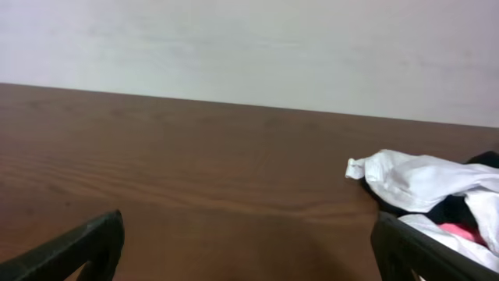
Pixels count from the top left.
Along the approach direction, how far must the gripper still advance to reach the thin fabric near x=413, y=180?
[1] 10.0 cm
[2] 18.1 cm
[2]
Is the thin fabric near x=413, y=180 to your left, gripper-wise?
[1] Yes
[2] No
[2]
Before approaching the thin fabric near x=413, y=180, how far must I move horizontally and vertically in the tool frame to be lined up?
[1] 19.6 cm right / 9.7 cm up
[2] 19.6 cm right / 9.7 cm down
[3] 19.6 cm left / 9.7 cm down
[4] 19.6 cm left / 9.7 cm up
[2]
